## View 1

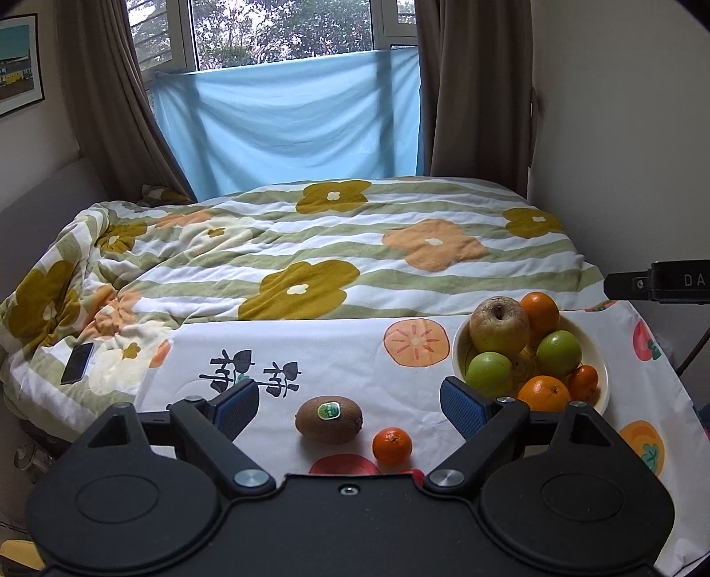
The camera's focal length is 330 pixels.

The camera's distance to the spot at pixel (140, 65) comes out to one thousand sixty-four millimetres.
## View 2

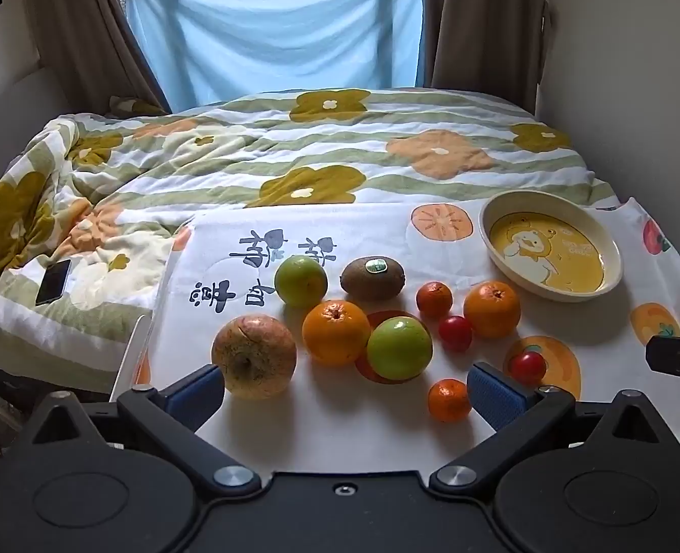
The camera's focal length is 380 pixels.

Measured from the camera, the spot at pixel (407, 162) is nine hundred thirty-eight millimetres away.
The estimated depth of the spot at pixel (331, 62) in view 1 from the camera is one thousand one hundred ninety-eight millimetres.
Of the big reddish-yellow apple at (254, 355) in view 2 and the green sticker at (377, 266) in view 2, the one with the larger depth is the green sticker.
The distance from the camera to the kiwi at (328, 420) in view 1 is two hundred ninety-one millimetres.
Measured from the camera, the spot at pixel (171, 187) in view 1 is one thousand four hundred seventy-three millimetres away.
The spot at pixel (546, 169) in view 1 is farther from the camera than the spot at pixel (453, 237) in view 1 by two hundred ten millimetres.
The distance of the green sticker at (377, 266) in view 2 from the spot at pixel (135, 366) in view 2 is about two hundred sixty millimetres.
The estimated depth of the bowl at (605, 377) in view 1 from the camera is two hundred eighty-nine millimetres.
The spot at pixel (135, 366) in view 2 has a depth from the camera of three hundred nineteen millimetres.
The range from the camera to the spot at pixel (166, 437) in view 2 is seventy-two millimetres.
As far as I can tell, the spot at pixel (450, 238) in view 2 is four hundred sixty millimetres from the camera.
